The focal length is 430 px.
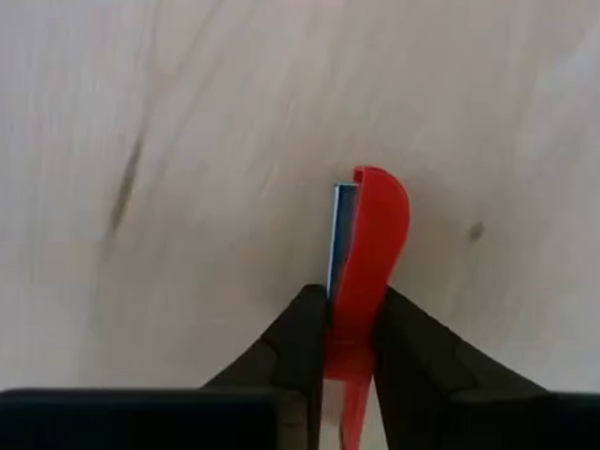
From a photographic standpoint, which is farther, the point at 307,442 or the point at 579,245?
the point at 579,245

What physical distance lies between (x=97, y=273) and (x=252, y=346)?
5.9 centimetres

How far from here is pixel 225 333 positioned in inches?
4.46

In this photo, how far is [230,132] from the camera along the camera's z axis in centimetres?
10.5

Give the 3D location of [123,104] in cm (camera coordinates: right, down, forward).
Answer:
(-4.3, -2.9, 10.4)

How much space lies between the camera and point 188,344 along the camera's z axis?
0.114 metres

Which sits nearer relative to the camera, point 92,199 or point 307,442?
point 307,442

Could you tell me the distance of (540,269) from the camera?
11.2cm

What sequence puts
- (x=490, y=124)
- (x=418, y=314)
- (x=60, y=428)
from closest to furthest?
(x=60, y=428) → (x=418, y=314) → (x=490, y=124)

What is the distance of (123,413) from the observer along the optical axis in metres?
0.035

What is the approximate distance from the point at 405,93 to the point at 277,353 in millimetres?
70

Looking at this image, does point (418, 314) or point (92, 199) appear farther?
point (92, 199)

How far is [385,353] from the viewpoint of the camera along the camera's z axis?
0.085m

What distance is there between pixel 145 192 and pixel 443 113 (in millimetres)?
76

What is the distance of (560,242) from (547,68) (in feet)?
0.145

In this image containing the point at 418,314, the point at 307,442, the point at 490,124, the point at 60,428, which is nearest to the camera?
the point at 60,428

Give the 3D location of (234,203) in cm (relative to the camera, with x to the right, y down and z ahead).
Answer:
(-1.6, -0.5, 10.8)

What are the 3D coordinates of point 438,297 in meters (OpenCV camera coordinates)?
(0.036, 0.019, 0.113)

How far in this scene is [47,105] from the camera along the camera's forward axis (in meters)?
0.104

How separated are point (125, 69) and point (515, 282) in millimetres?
112

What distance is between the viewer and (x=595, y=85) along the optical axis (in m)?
0.105

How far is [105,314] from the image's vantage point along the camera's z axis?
0.112 m

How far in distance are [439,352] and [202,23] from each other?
0.288 ft
